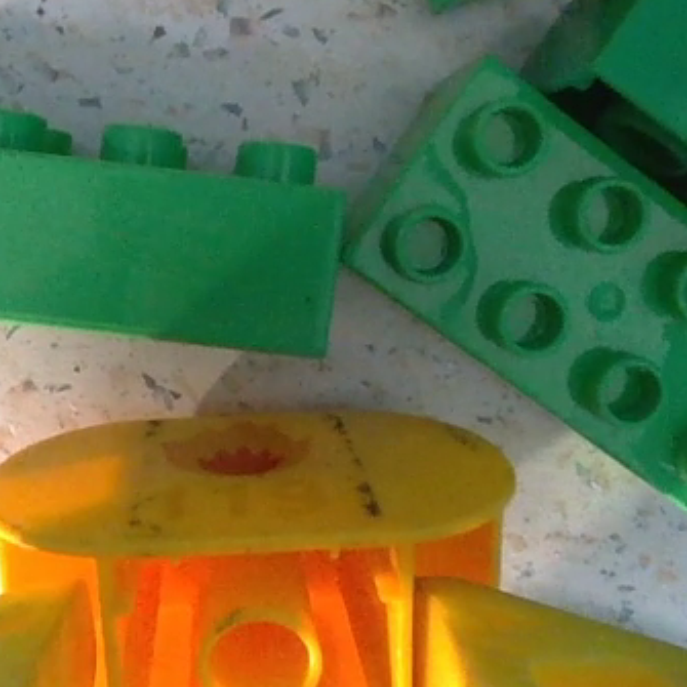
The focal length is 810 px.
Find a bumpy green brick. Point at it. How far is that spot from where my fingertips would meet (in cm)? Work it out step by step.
Where the fingertips would meet: pixel (250, 620), depth ~ 9.3 cm
Bumpy green brick: pixel (507, 226), depth ~ 10.0 cm
Ahead = object depth - fingertip depth = 10.0 - 9.3 = 0.7 cm
Right of the fingertips ~ 3.2 cm
Down from the fingertips ~ -4.7 cm
Straight-line distance = sqrt(ahead**2 + right**2 + down**2) = sqrt(0.7**2 + 3.2**2 + (-4.7)**2) = 5.7 cm
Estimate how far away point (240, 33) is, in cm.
11.6
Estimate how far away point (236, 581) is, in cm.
8.5
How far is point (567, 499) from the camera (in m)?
0.13
